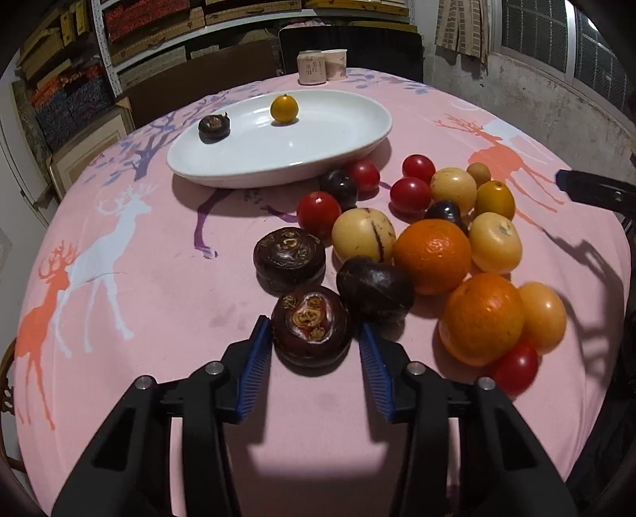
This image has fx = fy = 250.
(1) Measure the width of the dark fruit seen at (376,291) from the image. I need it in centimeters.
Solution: 3.8 cm
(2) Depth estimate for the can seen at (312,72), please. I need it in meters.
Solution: 0.445 m
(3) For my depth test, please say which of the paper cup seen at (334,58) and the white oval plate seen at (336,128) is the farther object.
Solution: the paper cup
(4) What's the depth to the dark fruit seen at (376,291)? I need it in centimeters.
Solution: 10.3 cm
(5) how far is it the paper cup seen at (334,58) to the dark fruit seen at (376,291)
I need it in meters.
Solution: 0.608 m
